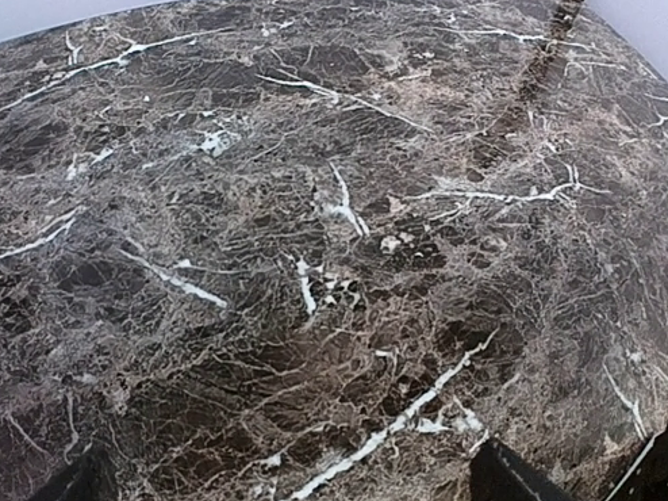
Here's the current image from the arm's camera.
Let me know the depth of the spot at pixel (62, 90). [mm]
365 mm
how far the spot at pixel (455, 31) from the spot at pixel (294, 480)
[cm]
50.5 cm
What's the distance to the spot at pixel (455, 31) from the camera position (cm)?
51.0 cm
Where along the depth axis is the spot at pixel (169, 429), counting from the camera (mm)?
242 mm
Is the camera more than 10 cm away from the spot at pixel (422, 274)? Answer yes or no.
yes
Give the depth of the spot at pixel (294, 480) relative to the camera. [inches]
9.5 in
